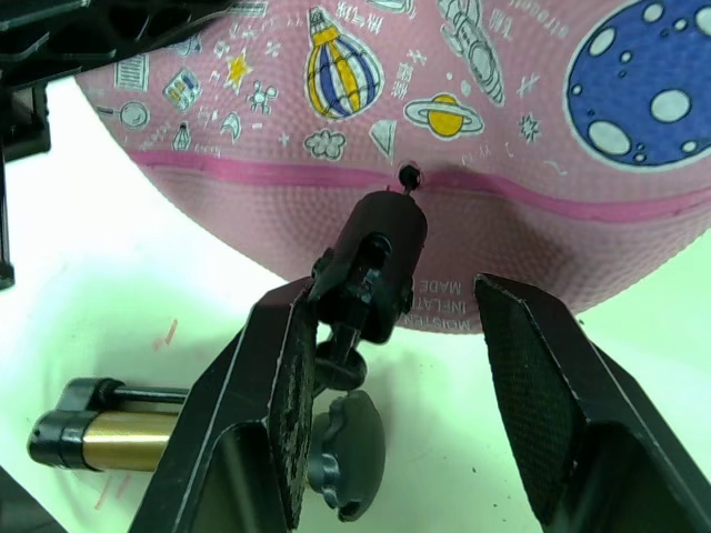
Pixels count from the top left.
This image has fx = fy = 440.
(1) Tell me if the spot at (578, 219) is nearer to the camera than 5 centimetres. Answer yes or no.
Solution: no
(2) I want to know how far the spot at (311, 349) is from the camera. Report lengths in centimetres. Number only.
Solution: 8.4
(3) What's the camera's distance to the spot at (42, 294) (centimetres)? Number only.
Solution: 28.2
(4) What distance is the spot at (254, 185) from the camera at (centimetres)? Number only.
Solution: 11.8
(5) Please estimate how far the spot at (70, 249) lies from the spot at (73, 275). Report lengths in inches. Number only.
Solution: 0.7
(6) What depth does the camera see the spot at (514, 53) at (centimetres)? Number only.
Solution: 7.6
